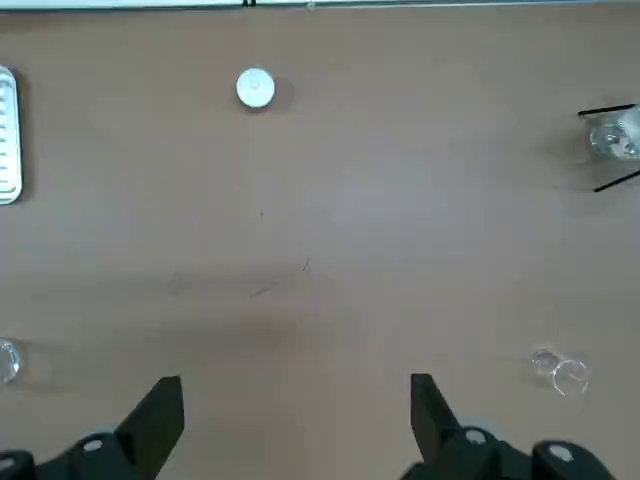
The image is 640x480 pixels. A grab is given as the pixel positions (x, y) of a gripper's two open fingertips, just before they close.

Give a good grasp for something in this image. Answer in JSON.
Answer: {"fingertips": [[236, 104], [281, 84]]}

